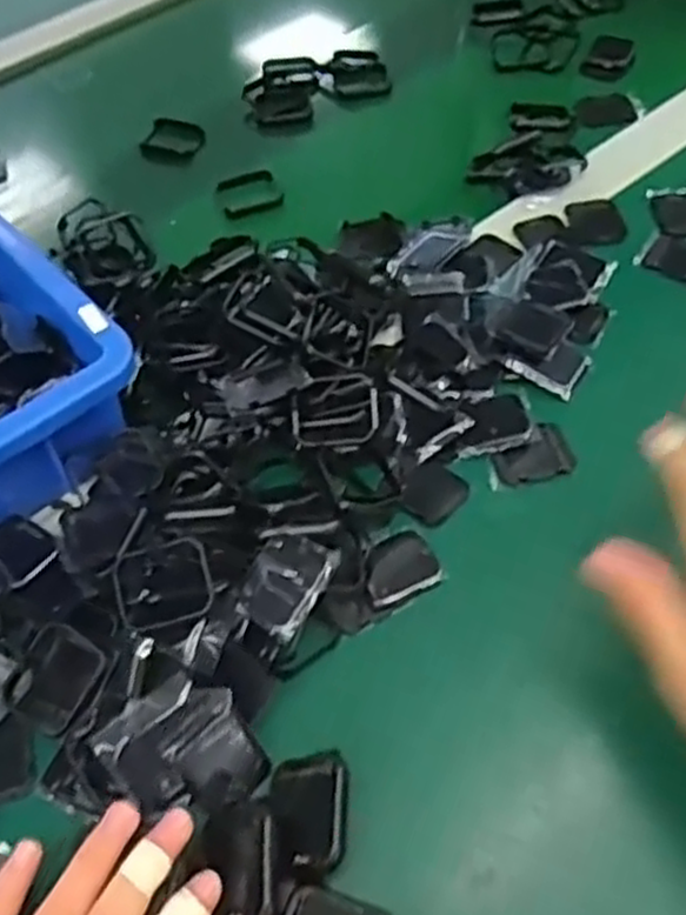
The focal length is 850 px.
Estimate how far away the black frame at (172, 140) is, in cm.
63.8
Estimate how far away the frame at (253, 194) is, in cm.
59.1
